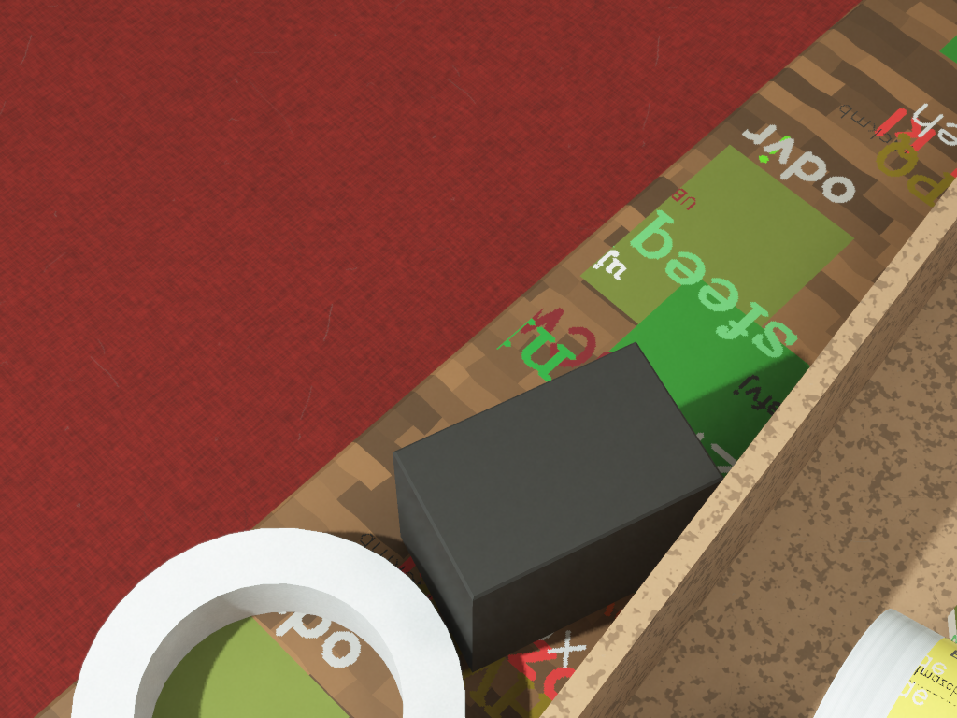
Which is farther away in this picture, the spot at pixel (135, 707) or the spot at pixel (214, 127)? -> Of the spot at pixel (135, 707) and the spot at pixel (214, 127), the one with the larger depth is the spot at pixel (214, 127).
Estimate the distance from the camera to the box seen at (550, 502). Measure in cm. -> The scene depth at the box seen at (550, 502) is 43.7 cm.
What's the camera depth reading for the spot at pixel (220, 65)? Measure in cm. -> The z-distance from the camera to the spot at pixel (220, 65) is 140.0 cm.
Report the depth value at the spot at pixel (829, 676). Measure in cm. -> The camera is separated from the spot at pixel (829, 676) by 47.5 cm.
What's the camera depth reading for the spot at pixel (853, 616)? Measure in cm. -> The depth of the spot at pixel (853, 616) is 48.4 cm.
How far is the spot at pixel (220, 65) to the spot at pixel (853, 616)? Measure in cm. -> In the real scene, the spot at pixel (220, 65) and the spot at pixel (853, 616) are separated by 103.4 cm, point to point.
